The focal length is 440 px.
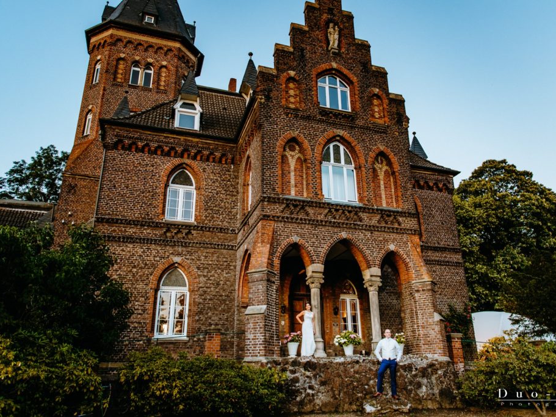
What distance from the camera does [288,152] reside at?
1575cm

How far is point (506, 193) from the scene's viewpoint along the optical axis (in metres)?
31.0

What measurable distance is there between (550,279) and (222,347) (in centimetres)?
1129

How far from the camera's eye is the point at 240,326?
639 inches

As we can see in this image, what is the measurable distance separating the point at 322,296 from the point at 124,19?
2014cm

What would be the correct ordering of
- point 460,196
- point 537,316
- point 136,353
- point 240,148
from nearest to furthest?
point 136,353 → point 537,316 → point 240,148 → point 460,196

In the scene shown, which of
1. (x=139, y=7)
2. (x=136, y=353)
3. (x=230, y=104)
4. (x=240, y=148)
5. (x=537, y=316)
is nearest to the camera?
(x=136, y=353)

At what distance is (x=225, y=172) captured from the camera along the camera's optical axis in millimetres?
18607

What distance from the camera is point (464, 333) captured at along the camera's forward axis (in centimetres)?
1848

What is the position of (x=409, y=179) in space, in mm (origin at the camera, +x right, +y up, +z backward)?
(5002, 1092, -16585)

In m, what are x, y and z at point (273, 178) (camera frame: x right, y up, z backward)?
(-0.16, 1.01, -14.90)

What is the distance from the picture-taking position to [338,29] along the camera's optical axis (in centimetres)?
1826

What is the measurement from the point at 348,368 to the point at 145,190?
34.2 ft

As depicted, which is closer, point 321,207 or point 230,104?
point 321,207

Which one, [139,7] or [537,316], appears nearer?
[537,316]

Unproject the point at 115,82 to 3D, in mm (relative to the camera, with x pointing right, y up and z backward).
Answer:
(-8885, 6919, -24242)

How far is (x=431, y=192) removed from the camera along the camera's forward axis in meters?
20.9

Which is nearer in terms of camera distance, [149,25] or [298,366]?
[298,366]

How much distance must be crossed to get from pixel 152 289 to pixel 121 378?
6301 mm

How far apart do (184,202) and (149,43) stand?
12479 mm

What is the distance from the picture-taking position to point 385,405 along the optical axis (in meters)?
10.9

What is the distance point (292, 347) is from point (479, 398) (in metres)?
5.29

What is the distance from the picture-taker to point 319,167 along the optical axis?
15.6m
